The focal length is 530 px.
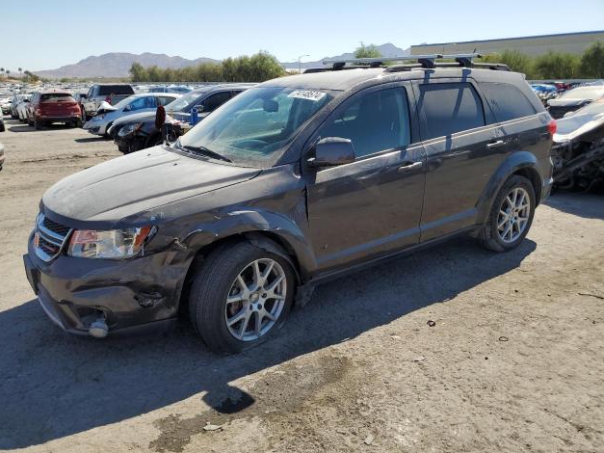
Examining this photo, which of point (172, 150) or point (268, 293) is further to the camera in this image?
point (172, 150)

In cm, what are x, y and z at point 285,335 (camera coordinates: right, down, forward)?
(-12, 80, 384)

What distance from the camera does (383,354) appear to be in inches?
140

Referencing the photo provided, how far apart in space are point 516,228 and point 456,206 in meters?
1.16

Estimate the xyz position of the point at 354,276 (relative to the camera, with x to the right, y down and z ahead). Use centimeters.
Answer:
(50, 46, 491)

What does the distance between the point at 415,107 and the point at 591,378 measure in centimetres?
241

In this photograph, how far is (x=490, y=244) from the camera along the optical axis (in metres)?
5.27

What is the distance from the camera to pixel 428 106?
4.50 m

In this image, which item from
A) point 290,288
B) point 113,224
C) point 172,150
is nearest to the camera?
point 113,224

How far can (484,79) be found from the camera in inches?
198

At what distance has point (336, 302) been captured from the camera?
172 inches

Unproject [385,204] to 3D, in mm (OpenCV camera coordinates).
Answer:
(665, -172, 4166)

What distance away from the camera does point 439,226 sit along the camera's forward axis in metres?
4.65

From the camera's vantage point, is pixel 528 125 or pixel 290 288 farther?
pixel 528 125

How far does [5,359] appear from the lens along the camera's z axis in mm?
3531

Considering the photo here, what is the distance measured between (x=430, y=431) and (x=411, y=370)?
58 cm

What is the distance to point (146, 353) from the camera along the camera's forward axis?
362 cm

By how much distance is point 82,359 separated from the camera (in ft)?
11.6

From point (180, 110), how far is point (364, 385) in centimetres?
1039

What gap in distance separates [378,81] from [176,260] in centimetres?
219

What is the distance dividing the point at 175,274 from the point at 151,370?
2.23 feet

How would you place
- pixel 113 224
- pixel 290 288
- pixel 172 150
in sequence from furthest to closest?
pixel 172 150, pixel 290 288, pixel 113 224
